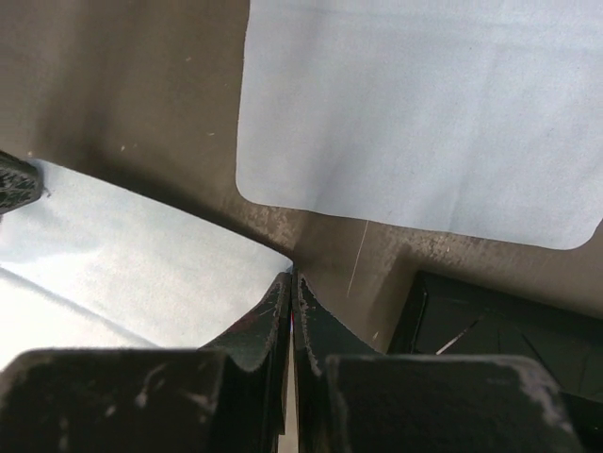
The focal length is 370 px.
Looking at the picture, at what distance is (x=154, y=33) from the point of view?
0.457 ft

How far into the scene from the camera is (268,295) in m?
0.12

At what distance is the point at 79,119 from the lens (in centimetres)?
15.2

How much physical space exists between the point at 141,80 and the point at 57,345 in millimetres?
141

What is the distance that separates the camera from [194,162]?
0.494ft

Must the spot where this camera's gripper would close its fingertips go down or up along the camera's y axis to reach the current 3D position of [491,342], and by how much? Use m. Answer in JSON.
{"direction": "down", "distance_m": 0.018}

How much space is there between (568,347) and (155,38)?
0.18 metres

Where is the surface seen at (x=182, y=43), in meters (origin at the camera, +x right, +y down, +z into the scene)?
(-0.045, -0.071, 0.139)

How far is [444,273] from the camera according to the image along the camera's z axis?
0.15 metres

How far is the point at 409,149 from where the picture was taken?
5.45 inches

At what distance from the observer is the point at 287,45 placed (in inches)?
5.30

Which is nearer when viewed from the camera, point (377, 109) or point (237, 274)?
point (377, 109)

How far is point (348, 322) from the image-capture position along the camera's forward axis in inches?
6.30

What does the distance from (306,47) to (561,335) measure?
134 millimetres

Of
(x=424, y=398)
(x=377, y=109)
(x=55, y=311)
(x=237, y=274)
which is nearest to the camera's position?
(x=424, y=398)

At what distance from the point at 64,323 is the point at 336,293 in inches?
5.41

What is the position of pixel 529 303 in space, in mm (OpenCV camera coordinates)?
(89, 29, 144)

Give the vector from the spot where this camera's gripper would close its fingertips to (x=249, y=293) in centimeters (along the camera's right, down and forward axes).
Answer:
(-1.9, 0.7, 1.2)

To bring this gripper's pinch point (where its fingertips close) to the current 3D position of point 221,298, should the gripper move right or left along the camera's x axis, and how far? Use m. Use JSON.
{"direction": "left", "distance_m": 0.031}

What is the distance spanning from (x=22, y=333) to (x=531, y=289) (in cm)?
24.0

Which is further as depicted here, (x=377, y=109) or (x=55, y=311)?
(x=55, y=311)

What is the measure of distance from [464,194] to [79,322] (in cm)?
18.6

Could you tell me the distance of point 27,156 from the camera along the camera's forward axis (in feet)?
0.52

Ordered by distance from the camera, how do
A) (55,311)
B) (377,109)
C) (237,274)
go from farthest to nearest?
(55,311) > (237,274) > (377,109)

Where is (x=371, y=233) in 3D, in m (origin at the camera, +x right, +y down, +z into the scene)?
(0.028, 0.002, 0.149)

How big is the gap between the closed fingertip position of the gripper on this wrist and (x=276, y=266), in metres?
0.01

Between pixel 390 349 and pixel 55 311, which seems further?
pixel 55 311
